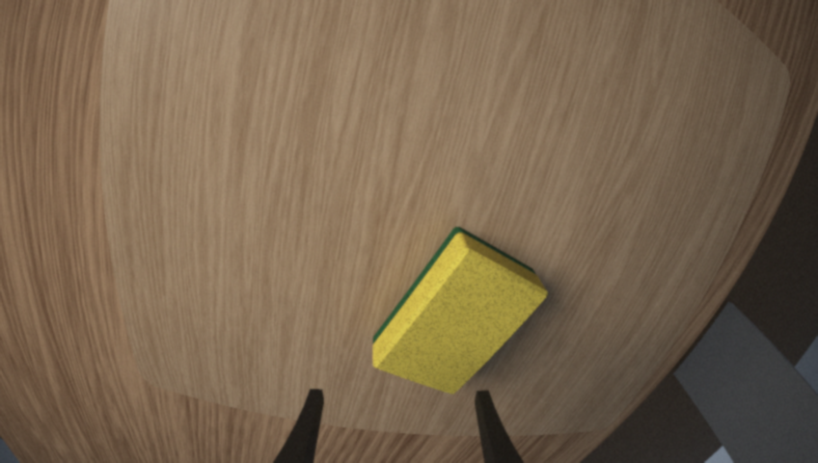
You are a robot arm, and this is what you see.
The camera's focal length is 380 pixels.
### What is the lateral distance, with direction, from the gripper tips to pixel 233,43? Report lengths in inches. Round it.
Probably 3 in to the left.

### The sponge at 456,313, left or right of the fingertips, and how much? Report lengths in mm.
My estimate is 28 mm to the right.

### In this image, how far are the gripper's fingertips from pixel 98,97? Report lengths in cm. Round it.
21 cm from the fingertips.

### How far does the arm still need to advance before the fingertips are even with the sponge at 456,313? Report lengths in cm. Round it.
The sponge at 456,313 is 4 cm ahead.

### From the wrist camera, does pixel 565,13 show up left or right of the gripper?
Right, I think.

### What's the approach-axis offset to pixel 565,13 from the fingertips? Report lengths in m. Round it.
About 0.06 m along the axis.

